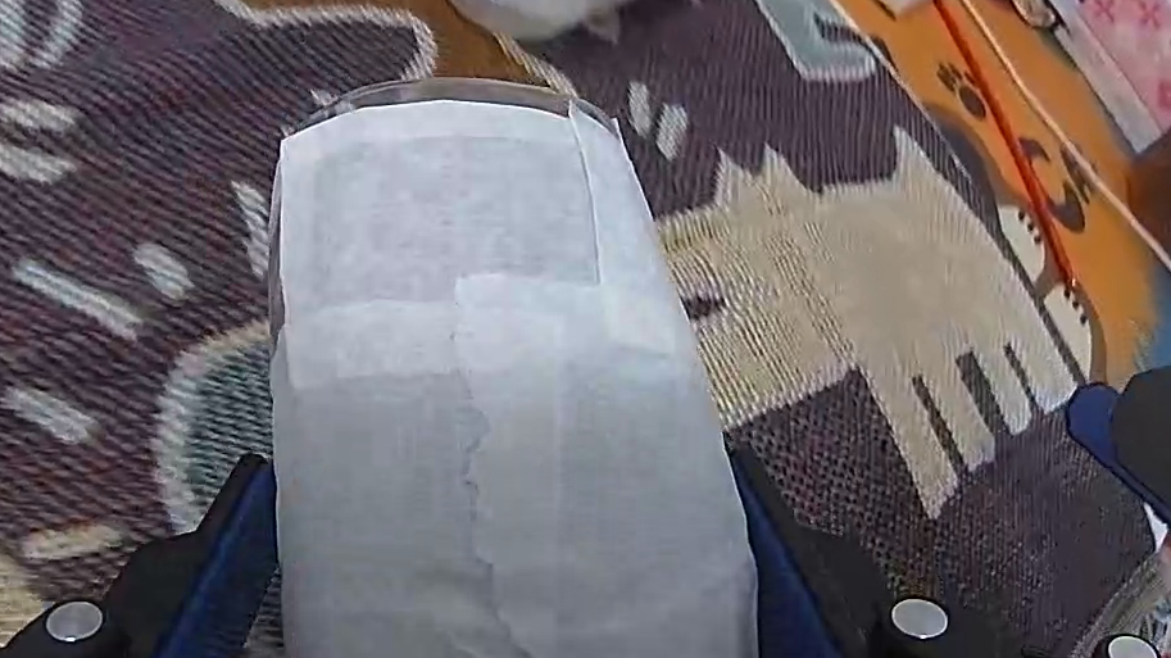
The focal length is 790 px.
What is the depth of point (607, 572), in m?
0.084
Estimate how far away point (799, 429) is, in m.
0.206
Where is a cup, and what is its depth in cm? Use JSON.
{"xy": [494, 444], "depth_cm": 8.9}
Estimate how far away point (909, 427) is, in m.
0.222
